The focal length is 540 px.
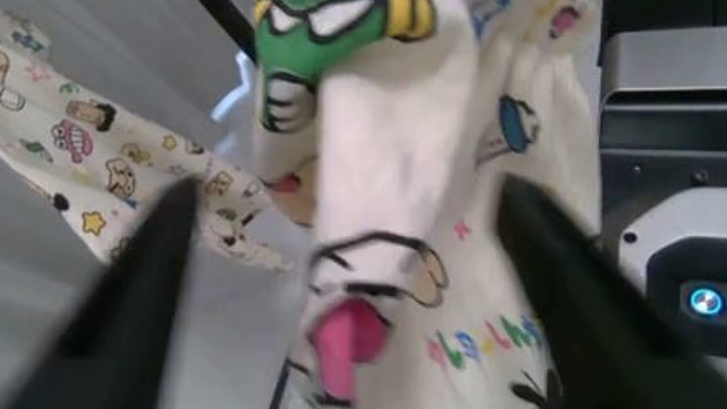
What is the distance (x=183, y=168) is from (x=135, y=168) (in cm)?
17.7

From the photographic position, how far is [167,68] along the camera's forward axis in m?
1.471

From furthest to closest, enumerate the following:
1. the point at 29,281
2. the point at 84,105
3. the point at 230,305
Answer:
the point at 230,305 > the point at 29,281 > the point at 84,105

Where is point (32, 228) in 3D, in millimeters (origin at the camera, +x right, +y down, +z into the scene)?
(-769, 57, 1172)

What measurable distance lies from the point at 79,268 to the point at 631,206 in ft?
4.216

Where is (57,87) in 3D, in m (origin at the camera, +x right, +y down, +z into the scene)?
(-0.379, -0.146, 0.628)

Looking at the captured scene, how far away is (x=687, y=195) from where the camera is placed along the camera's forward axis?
35.7 cm

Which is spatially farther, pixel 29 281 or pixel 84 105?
pixel 29 281

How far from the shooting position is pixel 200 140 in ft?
5.267

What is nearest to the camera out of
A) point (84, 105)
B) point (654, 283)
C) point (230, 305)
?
point (654, 283)

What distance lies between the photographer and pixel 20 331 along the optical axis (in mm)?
1172

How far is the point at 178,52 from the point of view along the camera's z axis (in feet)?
4.945

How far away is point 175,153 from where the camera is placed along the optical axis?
779 mm

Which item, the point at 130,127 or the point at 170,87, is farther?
the point at 170,87

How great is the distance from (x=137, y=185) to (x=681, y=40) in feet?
1.777

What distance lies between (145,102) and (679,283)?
53.62 inches

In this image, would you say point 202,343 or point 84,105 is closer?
point 84,105

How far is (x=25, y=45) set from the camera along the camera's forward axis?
725mm

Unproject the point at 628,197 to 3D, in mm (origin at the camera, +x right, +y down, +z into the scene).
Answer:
(175, -5, 378)

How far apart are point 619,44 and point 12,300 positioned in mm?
1281

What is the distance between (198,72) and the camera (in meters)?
1.588

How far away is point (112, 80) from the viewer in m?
1.310

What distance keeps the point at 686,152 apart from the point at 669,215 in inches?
2.20
